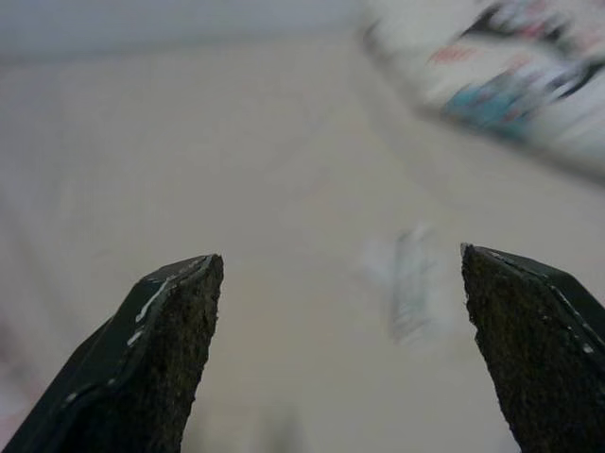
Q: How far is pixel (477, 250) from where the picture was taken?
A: approximately 9.7 cm
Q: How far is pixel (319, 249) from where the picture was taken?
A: approximately 47.0 cm
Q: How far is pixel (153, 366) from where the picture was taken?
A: approximately 6.5 cm
